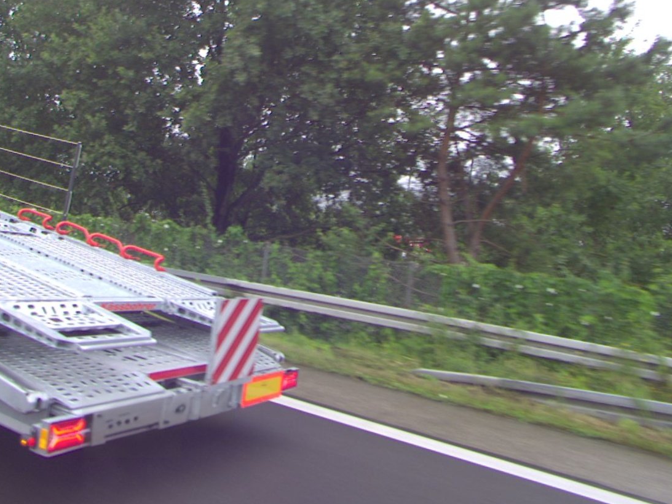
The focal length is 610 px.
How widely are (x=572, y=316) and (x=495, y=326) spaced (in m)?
1.18

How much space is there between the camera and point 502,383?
772cm

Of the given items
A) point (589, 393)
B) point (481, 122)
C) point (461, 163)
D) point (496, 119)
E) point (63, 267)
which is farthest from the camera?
point (461, 163)

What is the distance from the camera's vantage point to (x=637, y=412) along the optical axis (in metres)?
7.28

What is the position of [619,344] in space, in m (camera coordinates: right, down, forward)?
(3.77, 1.19, 8.85)

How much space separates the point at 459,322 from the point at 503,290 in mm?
1229

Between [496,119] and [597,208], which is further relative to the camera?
[597,208]

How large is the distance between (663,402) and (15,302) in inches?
281

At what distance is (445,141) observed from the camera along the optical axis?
12.5 metres

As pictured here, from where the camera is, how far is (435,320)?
8751 millimetres

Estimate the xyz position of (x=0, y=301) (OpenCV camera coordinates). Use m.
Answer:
(-1.73, 0.25, 2.94)

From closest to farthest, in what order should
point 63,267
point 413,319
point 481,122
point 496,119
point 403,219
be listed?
point 63,267
point 413,319
point 496,119
point 481,122
point 403,219

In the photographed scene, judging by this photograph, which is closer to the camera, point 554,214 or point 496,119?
point 496,119

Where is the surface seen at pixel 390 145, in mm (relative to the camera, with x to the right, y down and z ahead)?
(1224, -2387, 14274)

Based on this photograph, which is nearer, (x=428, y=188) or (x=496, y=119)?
(x=496, y=119)

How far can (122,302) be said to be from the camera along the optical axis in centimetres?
378

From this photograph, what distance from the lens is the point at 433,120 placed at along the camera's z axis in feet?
36.7

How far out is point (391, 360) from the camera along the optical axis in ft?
27.8

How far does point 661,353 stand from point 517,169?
470cm

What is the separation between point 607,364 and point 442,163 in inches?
207

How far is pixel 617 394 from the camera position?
764 cm

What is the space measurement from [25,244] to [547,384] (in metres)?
6.01

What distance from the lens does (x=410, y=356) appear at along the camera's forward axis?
887cm
